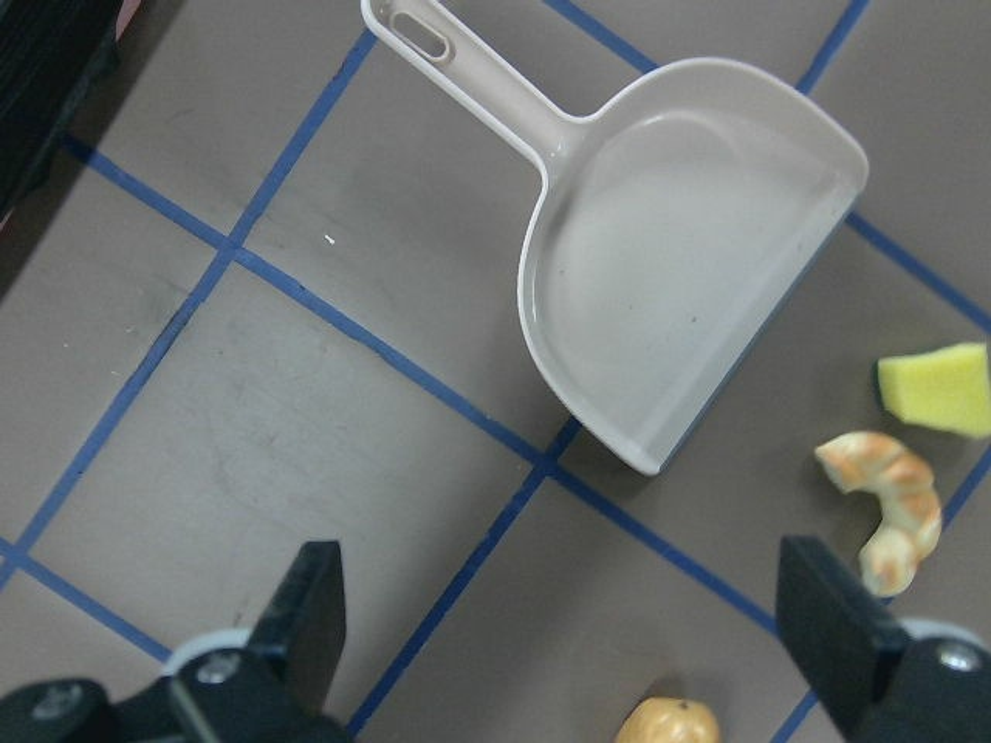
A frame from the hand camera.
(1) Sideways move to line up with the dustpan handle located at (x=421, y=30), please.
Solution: 6.2 cm left
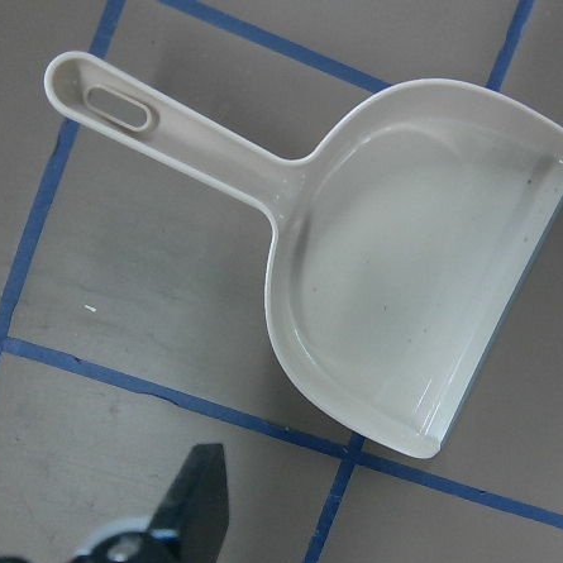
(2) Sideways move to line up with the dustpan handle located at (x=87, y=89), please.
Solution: 15.0 cm left
